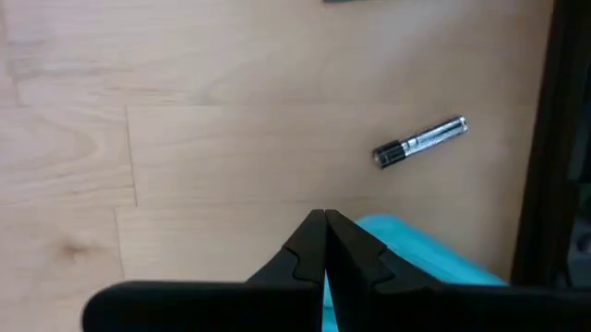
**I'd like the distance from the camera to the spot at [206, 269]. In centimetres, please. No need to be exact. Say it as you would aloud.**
fifteen centimetres

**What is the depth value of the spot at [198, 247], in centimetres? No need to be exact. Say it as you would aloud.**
fifteen centimetres

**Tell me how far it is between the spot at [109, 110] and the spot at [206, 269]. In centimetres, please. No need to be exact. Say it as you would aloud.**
nine centimetres

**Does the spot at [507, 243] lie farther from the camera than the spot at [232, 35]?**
yes

